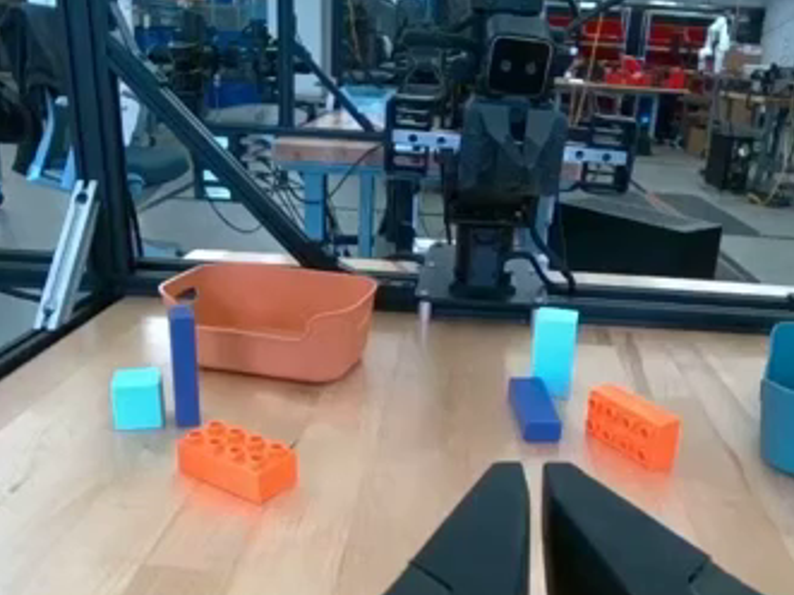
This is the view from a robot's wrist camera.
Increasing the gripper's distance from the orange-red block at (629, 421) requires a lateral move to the left.
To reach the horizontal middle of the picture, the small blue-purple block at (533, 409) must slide left.
